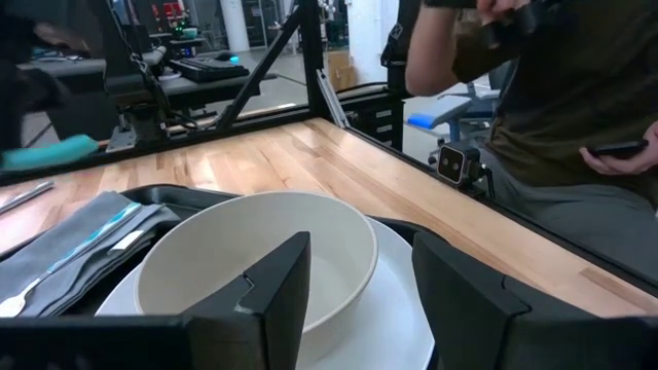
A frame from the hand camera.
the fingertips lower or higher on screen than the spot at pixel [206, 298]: Higher.
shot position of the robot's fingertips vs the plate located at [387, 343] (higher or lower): Higher.
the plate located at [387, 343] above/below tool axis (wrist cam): Down by 0.137 meters.
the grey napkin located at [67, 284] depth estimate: 0.316 meters.
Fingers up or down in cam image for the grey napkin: Down.
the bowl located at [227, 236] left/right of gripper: Left.
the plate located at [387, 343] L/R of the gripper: Right.
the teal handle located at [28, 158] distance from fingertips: 0.265 meters.
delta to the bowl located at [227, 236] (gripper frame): Left by 0.110 meters, then down by 0.097 meters, then forward by 0.186 meters.
